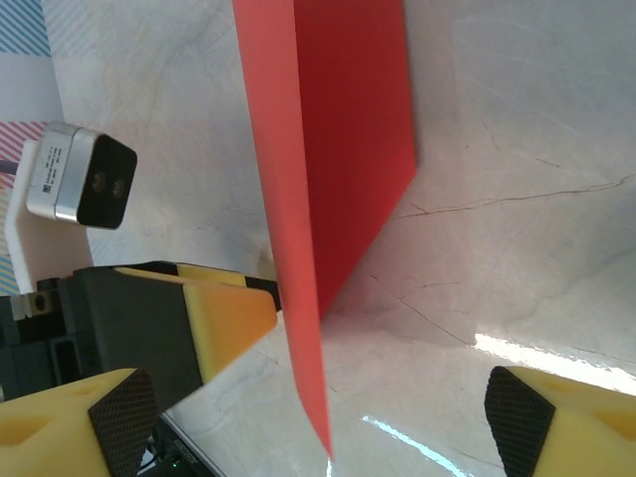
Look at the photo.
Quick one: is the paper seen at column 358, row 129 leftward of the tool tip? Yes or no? No
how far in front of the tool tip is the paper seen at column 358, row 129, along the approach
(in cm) About 8.0cm along the axis.
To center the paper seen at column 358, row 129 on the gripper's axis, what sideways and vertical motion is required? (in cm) You'd move 1.5cm to the right and 4.5cm up.
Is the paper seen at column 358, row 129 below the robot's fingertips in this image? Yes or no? No.
